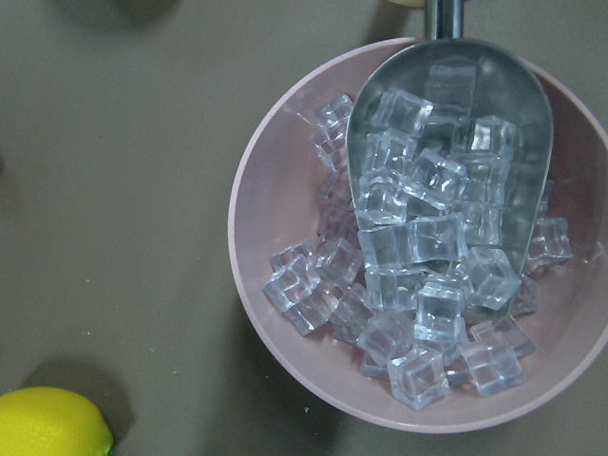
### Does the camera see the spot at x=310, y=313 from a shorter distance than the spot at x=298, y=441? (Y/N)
Y

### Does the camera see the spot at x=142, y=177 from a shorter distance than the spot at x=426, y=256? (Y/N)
N

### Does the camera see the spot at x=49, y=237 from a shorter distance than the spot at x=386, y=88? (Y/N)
N

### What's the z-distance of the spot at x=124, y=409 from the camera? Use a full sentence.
The spot at x=124, y=409 lies at roughly 320 millimeters from the camera.

